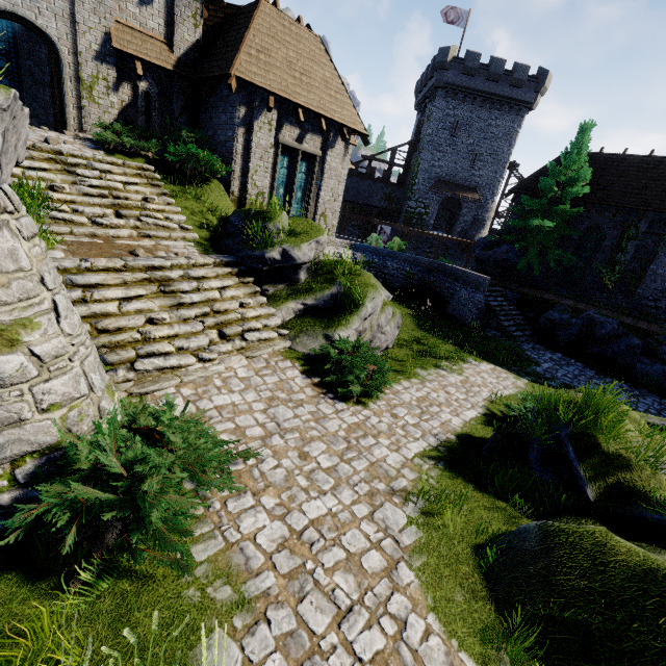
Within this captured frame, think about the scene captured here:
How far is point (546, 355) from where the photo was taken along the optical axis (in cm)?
1611

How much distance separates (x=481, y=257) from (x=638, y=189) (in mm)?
9328

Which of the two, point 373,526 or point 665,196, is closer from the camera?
point 373,526

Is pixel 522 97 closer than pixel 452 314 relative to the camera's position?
No

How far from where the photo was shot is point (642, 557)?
13.2 ft

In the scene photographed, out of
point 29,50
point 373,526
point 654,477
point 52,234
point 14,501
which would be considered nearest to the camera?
point 14,501

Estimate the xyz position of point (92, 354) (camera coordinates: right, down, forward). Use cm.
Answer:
(-297, 26, 411)

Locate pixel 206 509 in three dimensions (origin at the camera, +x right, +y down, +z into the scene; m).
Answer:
(-1.62, 2.26, 4.27)

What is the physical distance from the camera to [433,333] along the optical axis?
1573 cm

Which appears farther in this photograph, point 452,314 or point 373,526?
point 452,314

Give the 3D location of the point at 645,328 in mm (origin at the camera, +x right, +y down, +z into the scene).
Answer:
(15656, -234, 16672)

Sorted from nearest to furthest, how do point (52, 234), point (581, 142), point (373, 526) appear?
point (373, 526)
point (52, 234)
point (581, 142)

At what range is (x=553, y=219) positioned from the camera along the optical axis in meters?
21.1

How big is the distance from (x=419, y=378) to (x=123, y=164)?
36.2ft

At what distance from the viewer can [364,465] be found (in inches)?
229

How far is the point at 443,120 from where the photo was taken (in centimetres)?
3553

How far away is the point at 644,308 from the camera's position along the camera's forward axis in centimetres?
2023

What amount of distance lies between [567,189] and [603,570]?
2175cm

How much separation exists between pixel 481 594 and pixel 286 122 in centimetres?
1538

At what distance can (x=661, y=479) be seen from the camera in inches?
222

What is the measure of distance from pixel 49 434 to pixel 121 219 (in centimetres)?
705

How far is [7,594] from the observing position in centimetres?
304

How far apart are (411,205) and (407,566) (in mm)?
39690
